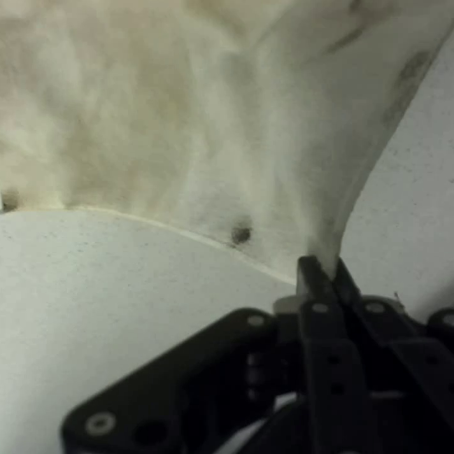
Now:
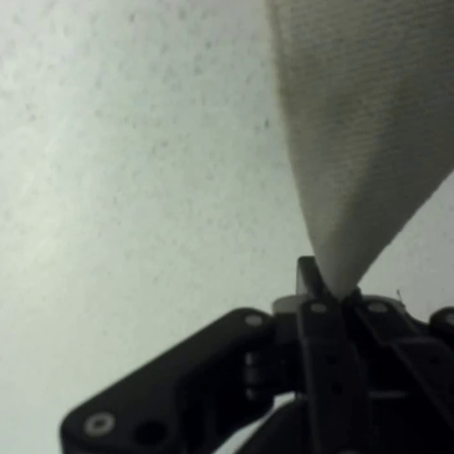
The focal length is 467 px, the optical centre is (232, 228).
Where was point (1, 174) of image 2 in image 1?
out of view
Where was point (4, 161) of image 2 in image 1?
out of view
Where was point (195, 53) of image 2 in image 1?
out of view
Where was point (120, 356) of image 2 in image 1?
out of view
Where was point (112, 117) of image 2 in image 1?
out of view
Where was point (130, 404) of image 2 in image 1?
on the gripper
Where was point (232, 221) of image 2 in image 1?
out of view
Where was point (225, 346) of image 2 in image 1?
on the gripper
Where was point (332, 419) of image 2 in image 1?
on the gripper
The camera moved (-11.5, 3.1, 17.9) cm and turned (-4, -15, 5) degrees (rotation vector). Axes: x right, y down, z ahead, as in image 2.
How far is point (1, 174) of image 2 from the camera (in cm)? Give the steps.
In image 1: out of view, so can't triangulate
Estimated depth ≈ 20.8 cm
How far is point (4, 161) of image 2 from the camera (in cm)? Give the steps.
In image 1: out of view, so can't triangulate
Estimated depth ≈ 20.3 cm
